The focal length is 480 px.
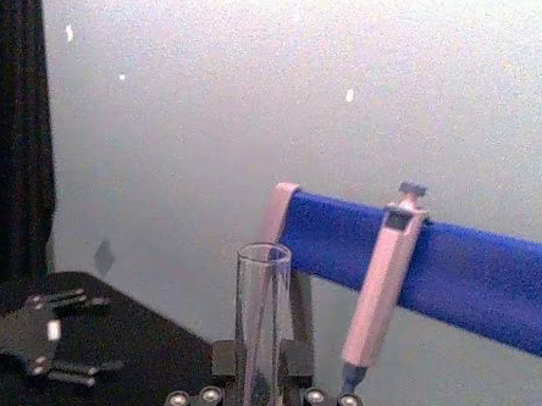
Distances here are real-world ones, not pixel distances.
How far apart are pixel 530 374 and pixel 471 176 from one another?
180 mm

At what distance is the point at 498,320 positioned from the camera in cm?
32.2

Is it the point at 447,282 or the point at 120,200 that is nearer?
the point at 447,282

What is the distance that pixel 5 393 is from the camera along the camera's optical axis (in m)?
0.52

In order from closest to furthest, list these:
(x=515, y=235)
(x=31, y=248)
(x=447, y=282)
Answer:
1. (x=447, y=282)
2. (x=515, y=235)
3. (x=31, y=248)

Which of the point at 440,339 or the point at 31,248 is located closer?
the point at 440,339

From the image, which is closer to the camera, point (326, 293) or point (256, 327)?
point (256, 327)

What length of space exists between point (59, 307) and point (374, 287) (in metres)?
0.29

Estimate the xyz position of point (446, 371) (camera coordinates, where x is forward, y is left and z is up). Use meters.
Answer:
(0.476, -0.169, -0.164)

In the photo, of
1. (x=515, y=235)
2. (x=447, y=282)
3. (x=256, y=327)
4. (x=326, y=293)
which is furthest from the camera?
(x=326, y=293)

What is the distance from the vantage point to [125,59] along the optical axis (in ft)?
2.54

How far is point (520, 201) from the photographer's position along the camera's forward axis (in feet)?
1.38

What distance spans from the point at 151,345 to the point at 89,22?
1.869ft

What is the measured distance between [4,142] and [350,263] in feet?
2.69

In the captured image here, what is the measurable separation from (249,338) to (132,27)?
28.53 inches

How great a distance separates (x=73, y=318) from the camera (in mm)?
719

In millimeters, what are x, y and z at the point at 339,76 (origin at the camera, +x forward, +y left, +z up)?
(523, -74, 137)

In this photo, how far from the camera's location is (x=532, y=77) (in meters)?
0.41

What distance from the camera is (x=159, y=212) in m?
0.76

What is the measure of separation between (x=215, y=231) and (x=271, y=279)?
0.54 meters

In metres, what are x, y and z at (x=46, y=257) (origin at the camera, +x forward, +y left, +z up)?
(1.005, 0.484, -0.119)

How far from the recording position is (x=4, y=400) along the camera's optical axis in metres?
0.51

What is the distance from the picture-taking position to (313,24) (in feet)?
1.76
